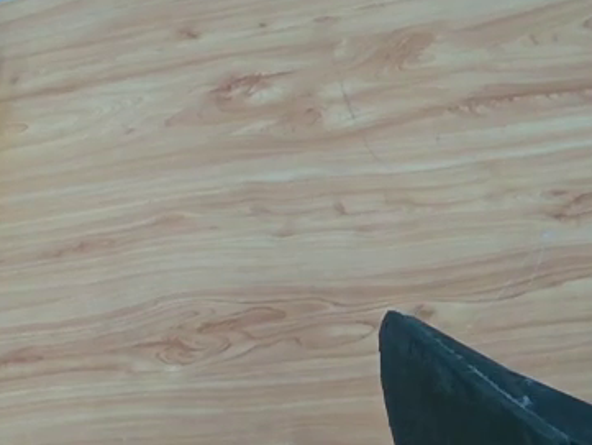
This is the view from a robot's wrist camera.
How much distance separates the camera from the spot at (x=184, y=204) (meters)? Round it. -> 0.48 meters
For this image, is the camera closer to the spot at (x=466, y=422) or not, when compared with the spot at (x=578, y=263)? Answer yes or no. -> yes
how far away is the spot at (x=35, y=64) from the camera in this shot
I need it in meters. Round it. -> 0.56 meters
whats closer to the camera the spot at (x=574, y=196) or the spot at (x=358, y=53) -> the spot at (x=574, y=196)
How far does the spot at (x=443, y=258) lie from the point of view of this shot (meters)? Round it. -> 0.44 meters
